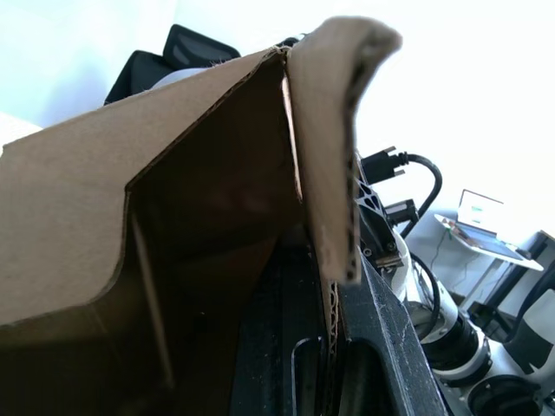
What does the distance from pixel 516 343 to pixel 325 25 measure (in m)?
0.383

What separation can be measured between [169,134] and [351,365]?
0.052m

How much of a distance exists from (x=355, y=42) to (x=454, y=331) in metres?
0.329

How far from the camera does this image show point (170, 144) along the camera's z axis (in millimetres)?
60

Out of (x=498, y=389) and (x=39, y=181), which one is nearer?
(x=39, y=181)

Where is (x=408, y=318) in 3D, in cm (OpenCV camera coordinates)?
(2.6, 2.2, 6.7)

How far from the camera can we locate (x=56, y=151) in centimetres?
6.4

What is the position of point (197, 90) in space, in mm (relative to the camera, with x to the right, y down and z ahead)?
(-15, -21, 62)

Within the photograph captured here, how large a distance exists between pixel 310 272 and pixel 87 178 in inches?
1.84

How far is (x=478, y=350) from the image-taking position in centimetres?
32.4

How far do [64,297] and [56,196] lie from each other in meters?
0.018

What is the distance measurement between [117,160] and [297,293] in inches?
1.65

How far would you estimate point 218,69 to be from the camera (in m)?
0.063

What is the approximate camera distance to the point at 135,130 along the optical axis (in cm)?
6.2

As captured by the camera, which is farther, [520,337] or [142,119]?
[520,337]

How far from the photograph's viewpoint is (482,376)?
32.3 centimetres

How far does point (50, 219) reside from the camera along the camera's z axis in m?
0.060

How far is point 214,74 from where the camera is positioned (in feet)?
0.205

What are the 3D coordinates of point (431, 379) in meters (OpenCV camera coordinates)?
(0.026, 0.030, 0.058)

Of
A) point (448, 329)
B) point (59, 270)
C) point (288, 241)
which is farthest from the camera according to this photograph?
point (448, 329)

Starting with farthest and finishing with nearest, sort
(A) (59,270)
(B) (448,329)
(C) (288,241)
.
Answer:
(B) (448,329), (C) (288,241), (A) (59,270)

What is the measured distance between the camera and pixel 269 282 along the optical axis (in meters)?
0.070
